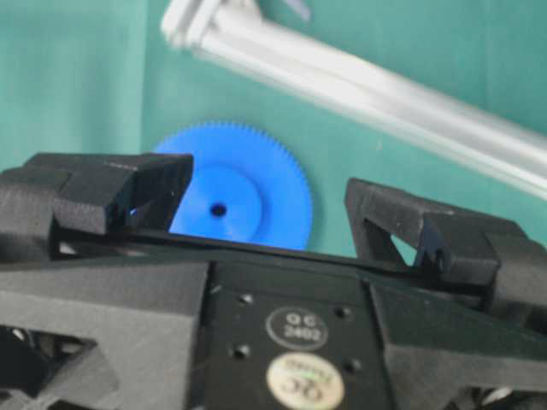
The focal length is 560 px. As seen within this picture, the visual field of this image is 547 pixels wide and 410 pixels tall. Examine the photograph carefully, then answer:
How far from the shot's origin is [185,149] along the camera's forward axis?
1.085 ft

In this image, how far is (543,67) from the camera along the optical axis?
13.37 inches

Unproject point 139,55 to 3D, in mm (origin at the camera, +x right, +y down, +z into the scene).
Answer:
(-82, -100, 350)

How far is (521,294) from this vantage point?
12.0 centimetres

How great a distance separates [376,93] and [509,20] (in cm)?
9.9

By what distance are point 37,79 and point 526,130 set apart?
0.30 m

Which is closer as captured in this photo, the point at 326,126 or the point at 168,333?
the point at 168,333

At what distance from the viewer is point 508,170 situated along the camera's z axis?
329mm

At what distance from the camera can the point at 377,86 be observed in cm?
33.1

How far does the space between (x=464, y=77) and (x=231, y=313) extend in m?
0.30

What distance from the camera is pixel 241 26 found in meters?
0.34

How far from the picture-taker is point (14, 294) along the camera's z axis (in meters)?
0.09

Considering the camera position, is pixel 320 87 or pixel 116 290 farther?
pixel 320 87

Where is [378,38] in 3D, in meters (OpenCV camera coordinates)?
(0.067, -0.109, 0.346)

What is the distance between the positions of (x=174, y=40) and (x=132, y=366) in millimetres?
284

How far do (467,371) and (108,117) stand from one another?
300 mm

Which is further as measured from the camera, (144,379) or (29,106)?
(29,106)

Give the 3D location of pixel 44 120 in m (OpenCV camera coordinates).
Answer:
(-0.142, -0.058, 0.349)

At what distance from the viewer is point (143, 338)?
0.297 ft

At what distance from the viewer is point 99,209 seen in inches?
4.52

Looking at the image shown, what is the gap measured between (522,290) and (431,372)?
0.04 metres
